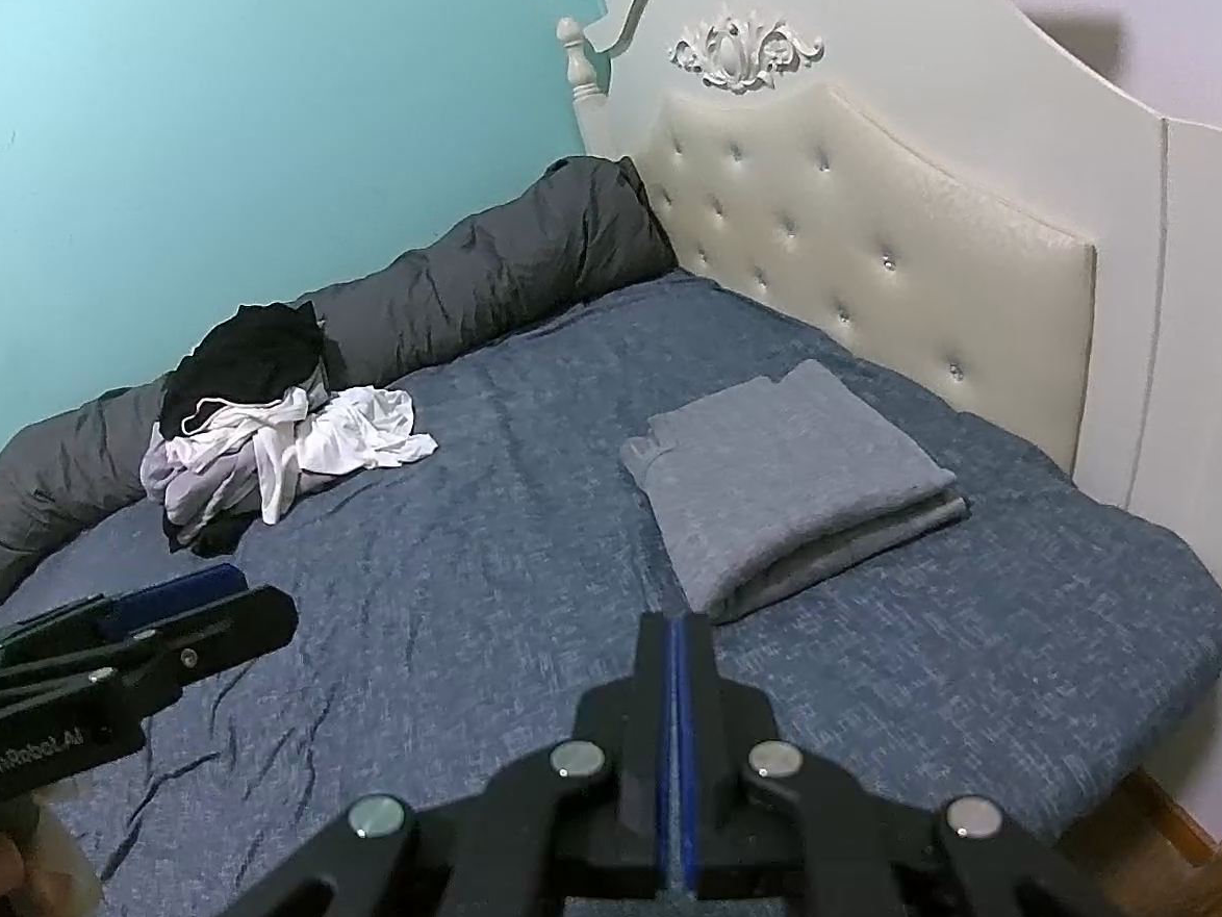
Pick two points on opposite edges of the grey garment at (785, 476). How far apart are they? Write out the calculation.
Physical size ≈ 22.5 cm
Edges: (661, 533), (894, 428)
Apparent size = √((894 − 661)² + (533 − 428)²) = 256 px
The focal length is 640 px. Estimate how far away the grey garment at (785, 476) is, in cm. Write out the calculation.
Depth = focal length × physical size ÷ apparent size = 640 × 22.5 ÷ 256 = 56.2 cm
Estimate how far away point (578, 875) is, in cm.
6.8
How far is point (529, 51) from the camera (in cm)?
111.6
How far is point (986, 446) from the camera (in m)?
0.54
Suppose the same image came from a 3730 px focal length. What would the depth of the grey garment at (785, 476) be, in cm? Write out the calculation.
Depth = focal length × physical size ÷ apparent size = 3730 × 22.5 ÷ 256 = 327.8 cm
